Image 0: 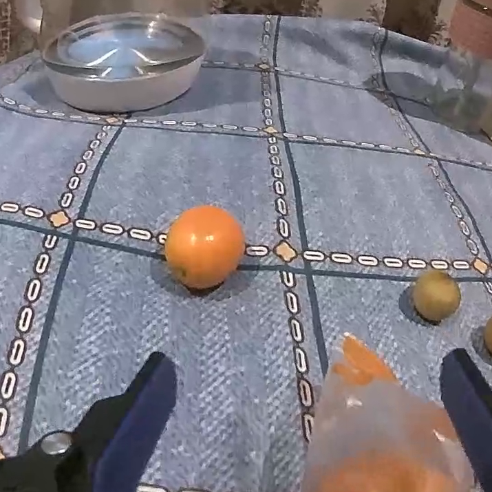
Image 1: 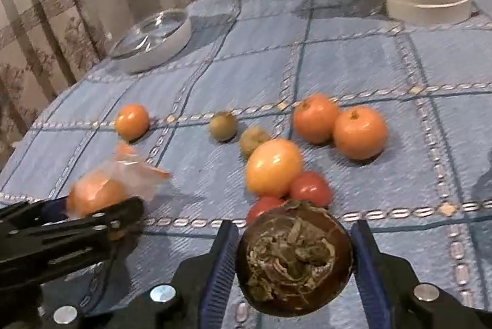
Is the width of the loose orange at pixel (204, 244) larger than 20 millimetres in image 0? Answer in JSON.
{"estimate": true}
